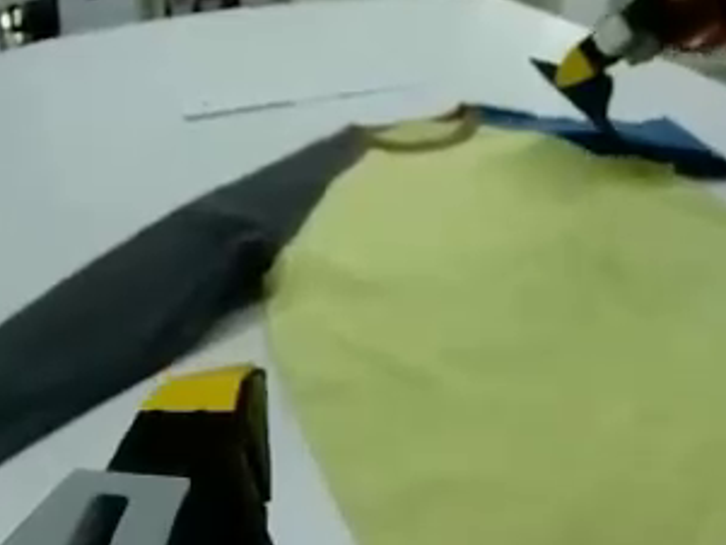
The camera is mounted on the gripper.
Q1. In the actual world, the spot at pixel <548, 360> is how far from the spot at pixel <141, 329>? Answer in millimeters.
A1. roughly 228 mm

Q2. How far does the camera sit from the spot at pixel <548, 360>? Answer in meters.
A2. roughly 0.250 m

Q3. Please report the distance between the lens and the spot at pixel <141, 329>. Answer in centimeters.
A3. roughly 28.3 cm

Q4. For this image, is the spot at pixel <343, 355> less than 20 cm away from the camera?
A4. no

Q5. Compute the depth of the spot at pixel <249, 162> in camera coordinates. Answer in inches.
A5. roughly 17.3 in

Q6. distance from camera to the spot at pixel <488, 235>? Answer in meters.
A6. roughly 0.336 m

